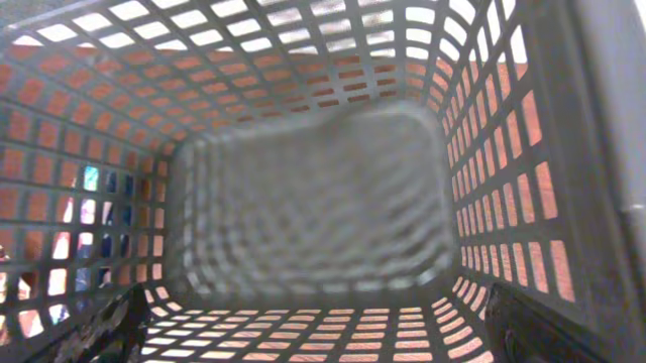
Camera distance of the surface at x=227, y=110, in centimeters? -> 39.5 cm.
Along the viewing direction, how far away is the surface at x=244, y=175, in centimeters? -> Close to 42.7 cm.
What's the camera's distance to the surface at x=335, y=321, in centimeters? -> Its depth is about 31.4 cm.
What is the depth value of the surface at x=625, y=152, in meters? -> It's 0.106 m away.
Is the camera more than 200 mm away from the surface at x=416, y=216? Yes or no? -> yes
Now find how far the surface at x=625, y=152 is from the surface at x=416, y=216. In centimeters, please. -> They're about 25.8 cm apart.
